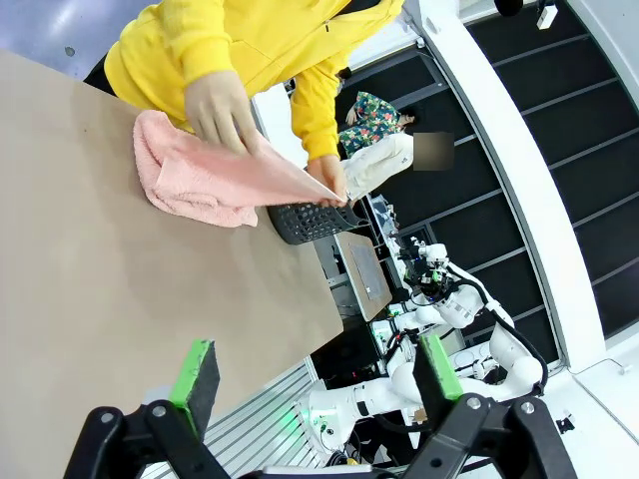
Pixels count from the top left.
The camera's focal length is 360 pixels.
- how far is pixel (366, 282) from the towel at pixel (201, 175) in real life
I need it in millimeters.
= 1851
- i need the depth for the basket at pixel (310, 222)
I need it in millimeters.
= 1026
- the towel at pixel (201, 175) further than 300 mm from cam
True or false?
= true
- So how far away from us is pixel (190, 456) in this picture? I need it in millimeters.
= 80
- Quick one: depth of pixel (368, 84)? I need it in millimeters.
= 5239
- What distance separates pixel (270, 398) from the camera? I need it in millimeters.
= 921
- Compute the depth of pixel (366, 282) in camera coordinates. I need it in millimeters.
= 2385
